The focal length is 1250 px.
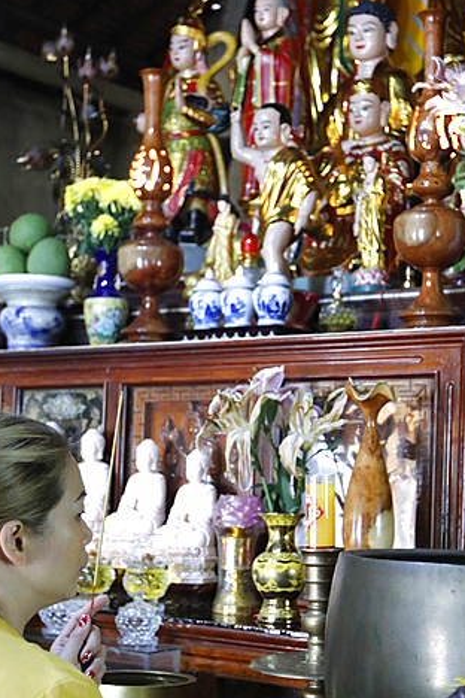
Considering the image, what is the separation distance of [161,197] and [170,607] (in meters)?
0.95

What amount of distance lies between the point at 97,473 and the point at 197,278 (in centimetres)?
81

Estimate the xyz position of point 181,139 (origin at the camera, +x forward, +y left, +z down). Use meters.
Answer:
(3.98, 0.16, -0.67)

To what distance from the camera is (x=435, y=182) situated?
2.23 m

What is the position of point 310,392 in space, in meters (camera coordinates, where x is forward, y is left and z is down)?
(2.14, -0.13, 0.08)

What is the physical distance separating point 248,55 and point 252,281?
152cm

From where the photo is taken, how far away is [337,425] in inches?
79.8

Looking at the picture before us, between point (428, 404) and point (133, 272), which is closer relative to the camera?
point (428, 404)

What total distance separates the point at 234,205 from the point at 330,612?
2.89 m

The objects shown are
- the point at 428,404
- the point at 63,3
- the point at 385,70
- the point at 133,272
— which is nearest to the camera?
the point at 428,404

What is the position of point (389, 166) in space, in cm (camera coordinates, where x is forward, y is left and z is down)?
(320, -41, -47)

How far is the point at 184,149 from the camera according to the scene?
397 cm

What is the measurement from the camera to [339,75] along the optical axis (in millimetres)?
4055

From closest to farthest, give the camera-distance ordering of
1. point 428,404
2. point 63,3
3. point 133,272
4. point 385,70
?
point 428,404
point 133,272
point 385,70
point 63,3

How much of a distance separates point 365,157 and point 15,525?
233 centimetres

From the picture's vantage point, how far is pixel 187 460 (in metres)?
2.36

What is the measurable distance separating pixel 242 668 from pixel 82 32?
5285 mm

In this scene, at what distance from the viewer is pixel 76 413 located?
2.56m

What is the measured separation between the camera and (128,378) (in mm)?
2458

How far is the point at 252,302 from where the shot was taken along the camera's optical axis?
8.49 feet

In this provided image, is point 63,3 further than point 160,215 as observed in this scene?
Yes

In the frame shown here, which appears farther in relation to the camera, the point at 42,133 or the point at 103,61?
the point at 42,133

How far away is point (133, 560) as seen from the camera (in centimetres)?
222
